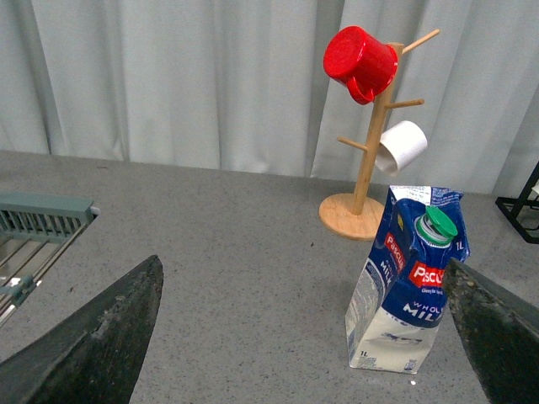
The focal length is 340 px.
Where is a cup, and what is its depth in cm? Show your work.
Pixel: (402, 142)
Edges: (376, 166), (419, 127)
Size in pixels = sqrt((419 - 376)**2 + (166 - 127)**2) = 58 px
Actual size ~ 8.9 cm
Depth = focal length * actual size / size in pixels = 340 * 8.9 / 58 = 52.2 cm
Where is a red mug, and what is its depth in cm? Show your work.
Pixel: (358, 61)
Edges: (334, 37), (387, 86)
Size in pixels = sqrt((387 - 334)**2 + (86 - 37)**2) = 72 px
Actual size ~ 9.2 cm
Depth = focal length * actual size / size in pixels = 340 * 9.2 / 72 = 43.4 cm
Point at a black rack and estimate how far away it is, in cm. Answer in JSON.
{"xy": [511, 206], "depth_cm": 66.6}
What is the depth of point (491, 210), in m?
0.662
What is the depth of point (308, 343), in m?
0.392
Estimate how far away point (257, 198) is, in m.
0.644
